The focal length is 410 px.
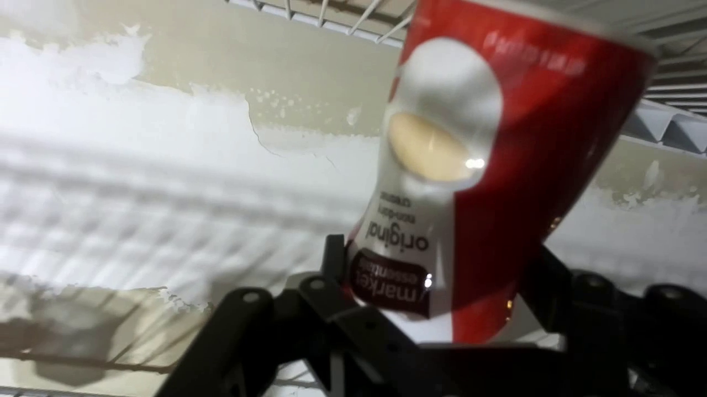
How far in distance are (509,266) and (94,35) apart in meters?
0.38

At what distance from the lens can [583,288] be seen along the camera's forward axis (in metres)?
0.12

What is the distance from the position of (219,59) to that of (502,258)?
316mm

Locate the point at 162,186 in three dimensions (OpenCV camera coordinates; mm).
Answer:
(-181, -14, 377)

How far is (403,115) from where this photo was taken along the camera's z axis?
12.0 centimetres

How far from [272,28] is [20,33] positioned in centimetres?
20.3

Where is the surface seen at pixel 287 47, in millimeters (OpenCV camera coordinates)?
(-61, -137, 360)

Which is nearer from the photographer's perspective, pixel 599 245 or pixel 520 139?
pixel 520 139

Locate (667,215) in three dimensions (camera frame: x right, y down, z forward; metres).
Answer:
(0.337, 0.016, 0.440)

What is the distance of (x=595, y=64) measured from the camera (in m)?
0.10

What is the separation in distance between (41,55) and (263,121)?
18.7 centimetres

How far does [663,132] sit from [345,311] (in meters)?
0.37

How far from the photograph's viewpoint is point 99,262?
384 millimetres

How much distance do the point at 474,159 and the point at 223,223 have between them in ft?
1.05

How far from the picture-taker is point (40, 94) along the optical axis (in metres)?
0.35

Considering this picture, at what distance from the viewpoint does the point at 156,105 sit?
36.0 centimetres

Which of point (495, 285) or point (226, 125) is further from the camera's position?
point (226, 125)

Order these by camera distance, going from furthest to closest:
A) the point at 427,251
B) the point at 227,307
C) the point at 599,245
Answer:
the point at 599,245
the point at 427,251
the point at 227,307

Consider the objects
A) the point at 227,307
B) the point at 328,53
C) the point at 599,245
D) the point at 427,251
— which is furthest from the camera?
the point at 599,245

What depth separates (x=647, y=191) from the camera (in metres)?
0.43

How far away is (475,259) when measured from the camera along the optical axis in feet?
0.43

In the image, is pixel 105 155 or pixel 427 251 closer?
pixel 427 251

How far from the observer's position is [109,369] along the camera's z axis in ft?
1.34
